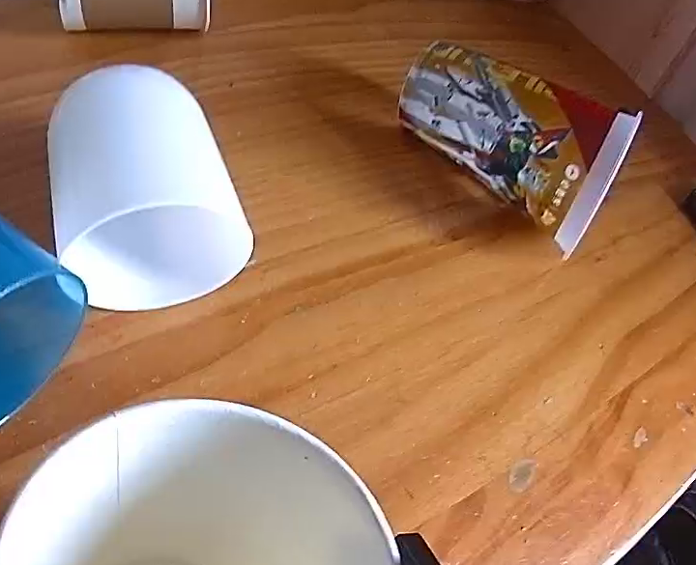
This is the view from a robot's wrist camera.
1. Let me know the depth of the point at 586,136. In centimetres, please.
26.5 centimetres.
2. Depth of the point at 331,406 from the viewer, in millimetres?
220 millimetres.
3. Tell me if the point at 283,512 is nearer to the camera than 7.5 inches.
Yes.
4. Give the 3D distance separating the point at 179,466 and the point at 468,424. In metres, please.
0.152 metres.
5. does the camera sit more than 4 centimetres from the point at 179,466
Yes.
